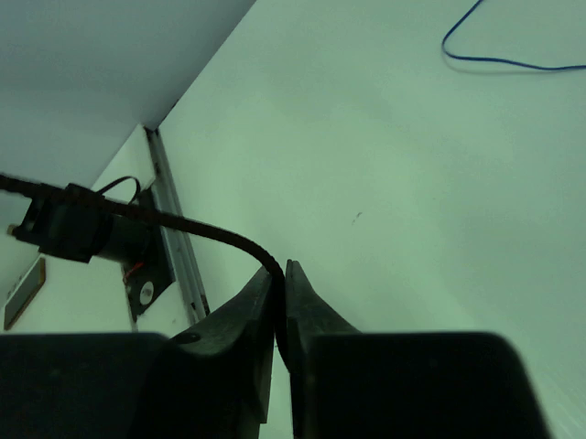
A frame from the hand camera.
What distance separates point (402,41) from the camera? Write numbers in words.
Thirty-three centimetres.
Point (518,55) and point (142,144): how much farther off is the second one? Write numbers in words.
Thirty-eight centimetres.
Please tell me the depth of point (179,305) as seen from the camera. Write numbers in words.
Forty-one centimetres.
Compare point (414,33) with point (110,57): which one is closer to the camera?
Point (414,33).
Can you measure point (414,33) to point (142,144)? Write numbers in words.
Forty-nine centimetres.
